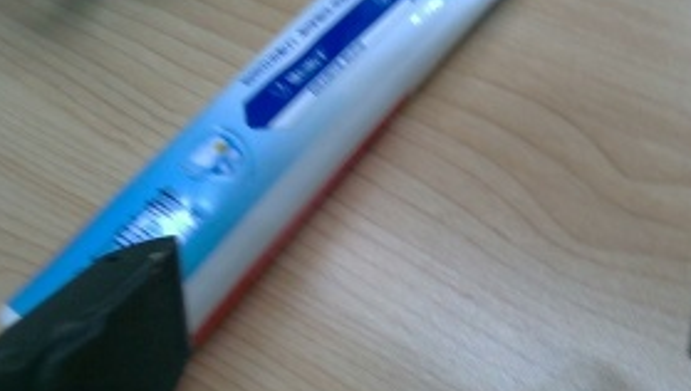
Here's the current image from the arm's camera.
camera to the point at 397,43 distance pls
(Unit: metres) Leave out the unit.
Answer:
0.157
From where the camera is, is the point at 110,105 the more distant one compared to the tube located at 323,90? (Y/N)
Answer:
Y
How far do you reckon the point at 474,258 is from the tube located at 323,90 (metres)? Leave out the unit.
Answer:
0.060
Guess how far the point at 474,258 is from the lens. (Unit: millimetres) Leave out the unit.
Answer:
141
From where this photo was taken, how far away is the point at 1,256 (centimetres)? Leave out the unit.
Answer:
17.1
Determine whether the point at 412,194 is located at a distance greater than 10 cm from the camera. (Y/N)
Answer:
Y
